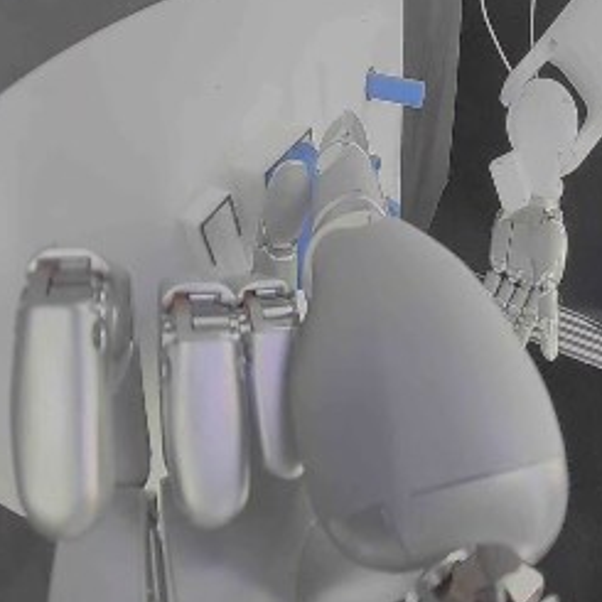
1. Please tell me the depth of the spot at pixel (165,111) as seen from the camera.
111 millimetres
2. Please tell me the depth of the spot at pixel (264,79) as seen from the camera.
147 millimetres
3. Please tell me the depth of the spot at pixel (428,45) as seen from the camera.
365 millimetres
4. Please tell me the depth of the spot at pixel (406,141) as seen from the camera.
372 millimetres
5. Please tell me the depth of the spot at pixel (544,151) as seen from the camera.
258 millimetres
6. Please tell me the depth of the spot at pixel (151,178) as seen from the camera.
115 millimetres
